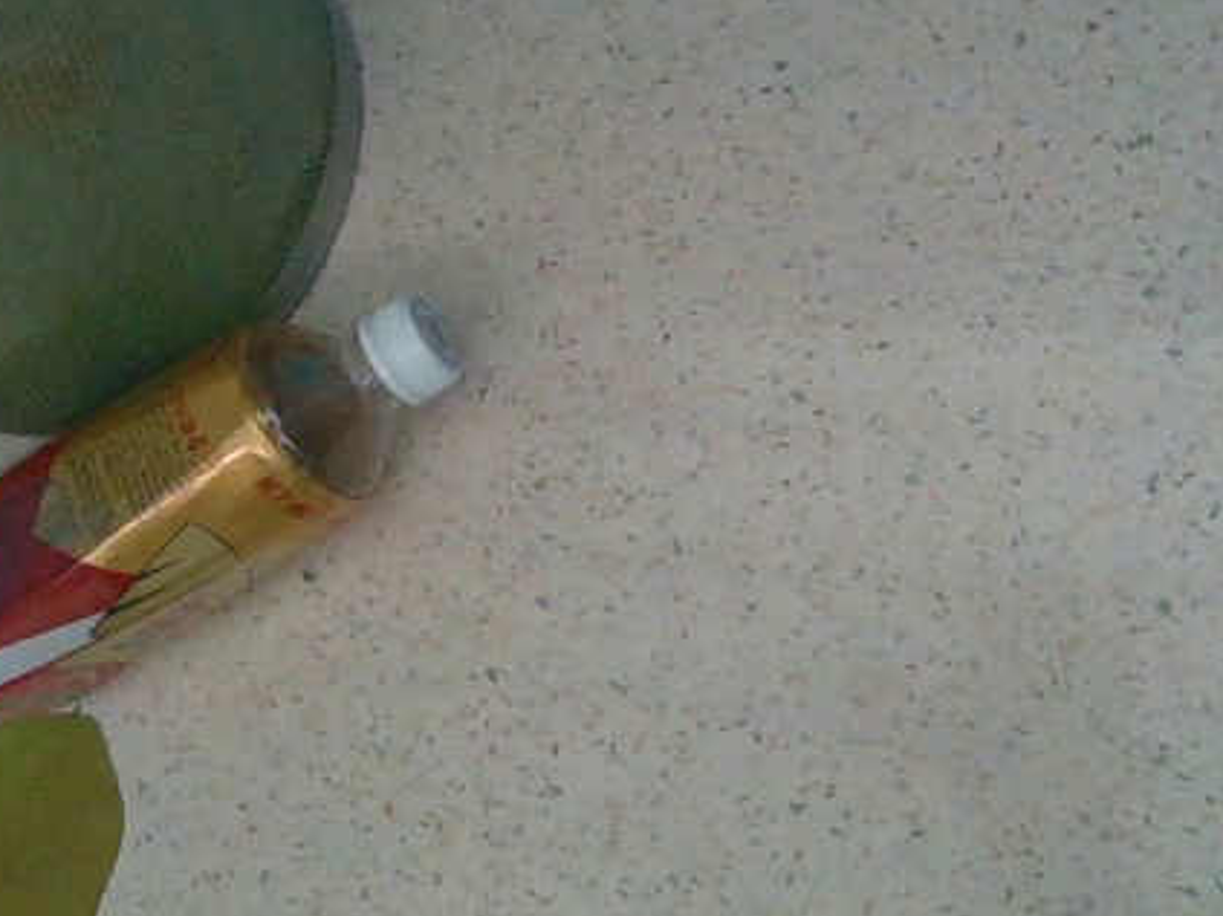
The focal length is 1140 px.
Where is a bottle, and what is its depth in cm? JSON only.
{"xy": [24, 596], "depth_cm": 31.5}
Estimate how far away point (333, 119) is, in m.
0.38
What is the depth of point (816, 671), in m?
0.31
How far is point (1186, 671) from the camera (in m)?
0.29
